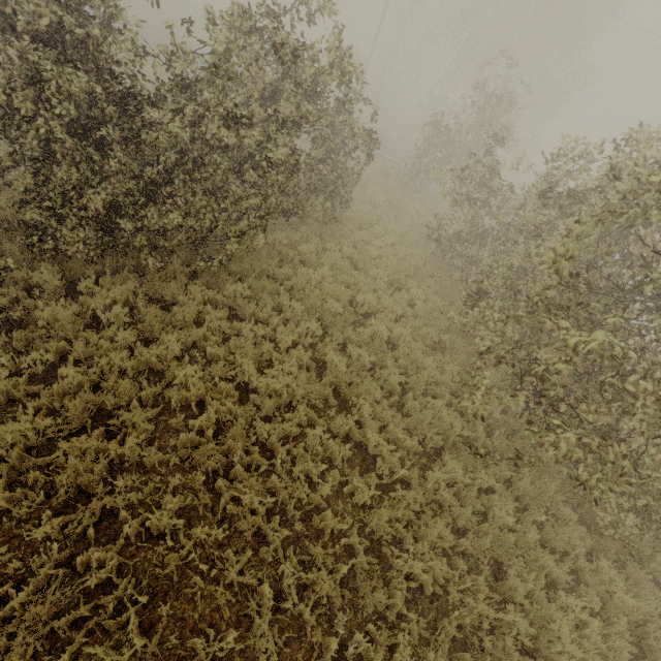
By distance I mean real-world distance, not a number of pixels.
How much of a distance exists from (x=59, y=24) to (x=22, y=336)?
476 cm

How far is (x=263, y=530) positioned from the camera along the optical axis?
15.7 feet

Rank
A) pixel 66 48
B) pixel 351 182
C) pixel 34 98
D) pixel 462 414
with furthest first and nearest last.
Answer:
pixel 351 182 > pixel 462 414 > pixel 66 48 > pixel 34 98

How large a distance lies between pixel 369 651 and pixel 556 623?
2.77m

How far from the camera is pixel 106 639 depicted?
3611mm

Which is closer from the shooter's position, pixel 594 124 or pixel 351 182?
pixel 351 182

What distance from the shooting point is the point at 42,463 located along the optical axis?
450 centimetres

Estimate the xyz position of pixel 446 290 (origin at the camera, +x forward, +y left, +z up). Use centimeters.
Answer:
(1049, -369, 126)

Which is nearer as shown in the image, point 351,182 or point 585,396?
point 585,396

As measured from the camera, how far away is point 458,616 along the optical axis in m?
4.79

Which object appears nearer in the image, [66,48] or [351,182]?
[66,48]

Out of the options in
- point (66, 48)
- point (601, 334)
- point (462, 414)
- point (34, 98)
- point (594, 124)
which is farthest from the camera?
point (594, 124)

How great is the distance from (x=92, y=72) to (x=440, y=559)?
9.36m

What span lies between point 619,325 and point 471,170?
22.7 ft

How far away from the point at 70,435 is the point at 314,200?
844 cm

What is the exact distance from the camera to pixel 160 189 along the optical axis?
739cm

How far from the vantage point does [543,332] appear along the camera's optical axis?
17.5ft

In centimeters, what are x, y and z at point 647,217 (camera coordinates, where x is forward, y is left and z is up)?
(434, -415, 148)

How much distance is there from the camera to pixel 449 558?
531 cm

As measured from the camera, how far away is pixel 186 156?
244 inches

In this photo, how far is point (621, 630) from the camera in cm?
505
